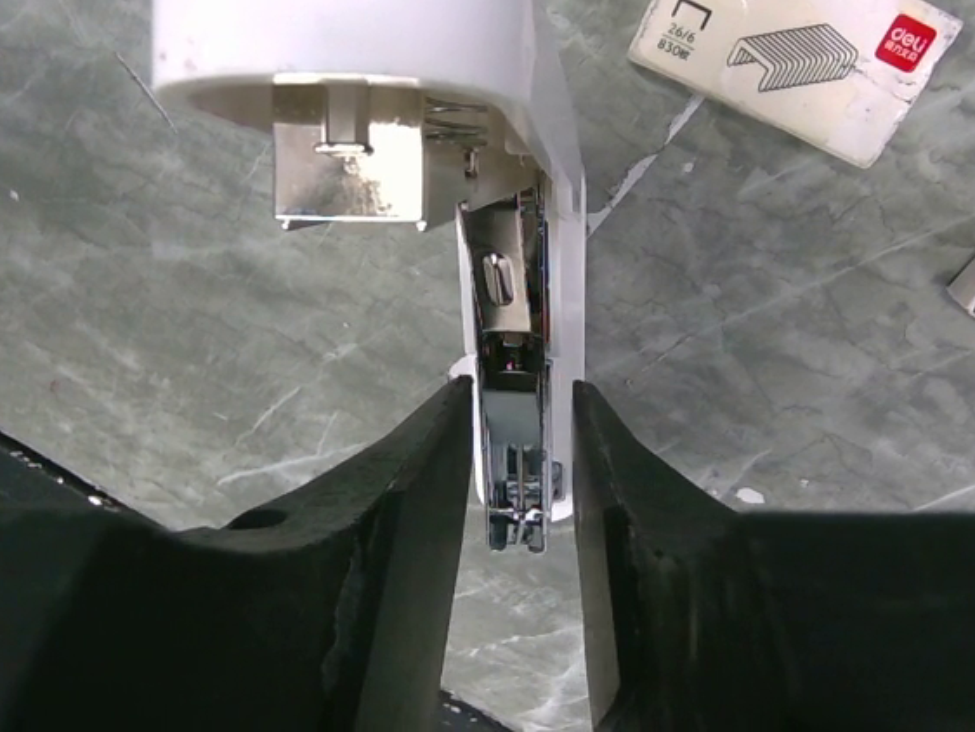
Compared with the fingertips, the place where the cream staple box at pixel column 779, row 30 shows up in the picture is higher.
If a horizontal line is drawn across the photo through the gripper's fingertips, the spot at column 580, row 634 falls below it.
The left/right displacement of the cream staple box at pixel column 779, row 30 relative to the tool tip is 0.049 metres to the right.
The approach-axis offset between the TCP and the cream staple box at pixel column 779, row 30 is 0.042 metres.
